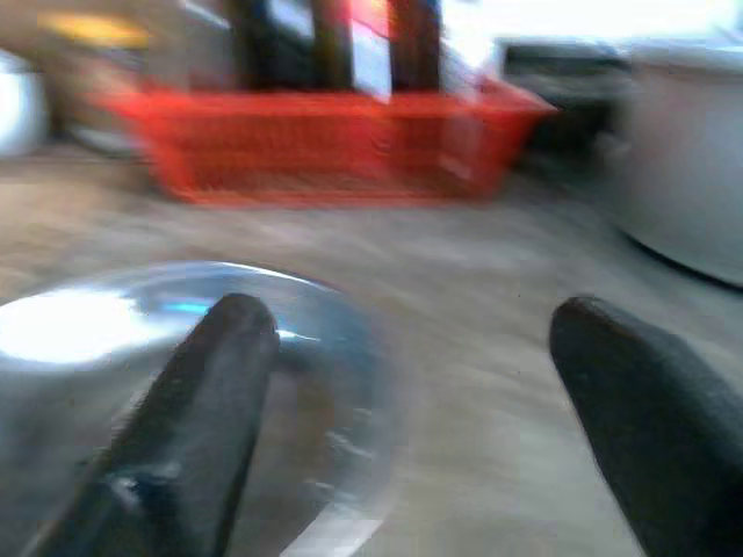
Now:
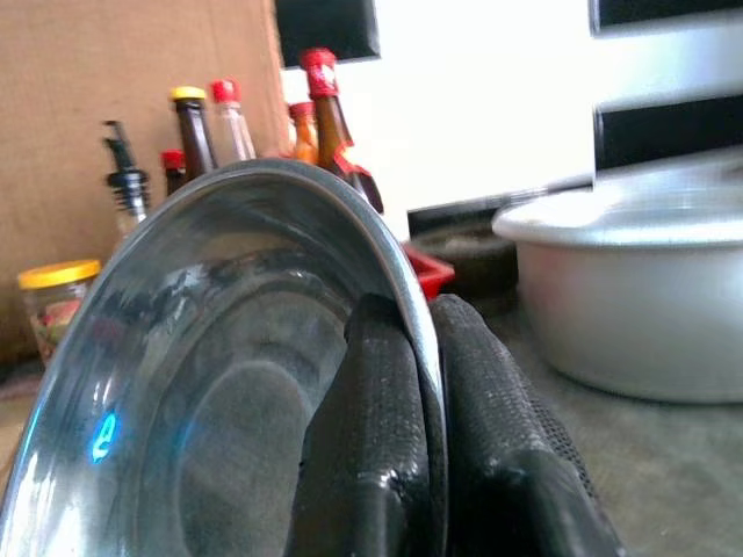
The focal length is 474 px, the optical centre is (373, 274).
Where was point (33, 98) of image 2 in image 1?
out of view
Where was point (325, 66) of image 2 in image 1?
out of view
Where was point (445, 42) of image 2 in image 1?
out of view
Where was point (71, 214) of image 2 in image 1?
out of view
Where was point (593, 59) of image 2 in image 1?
out of view
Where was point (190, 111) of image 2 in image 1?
out of view
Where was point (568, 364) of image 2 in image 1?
[657, 234]
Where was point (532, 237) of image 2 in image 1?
[683, 64]
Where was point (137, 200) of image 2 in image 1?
out of view
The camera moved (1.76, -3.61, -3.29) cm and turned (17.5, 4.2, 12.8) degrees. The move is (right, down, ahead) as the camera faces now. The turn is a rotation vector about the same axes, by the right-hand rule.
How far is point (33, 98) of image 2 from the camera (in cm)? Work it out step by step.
Match in image 1: out of view, so can't triangulate
Depth by eye ≈ 51.4 cm
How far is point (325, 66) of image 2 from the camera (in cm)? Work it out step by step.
Match in image 1: out of view, so can't triangulate
Depth by eye ≈ 41.3 cm
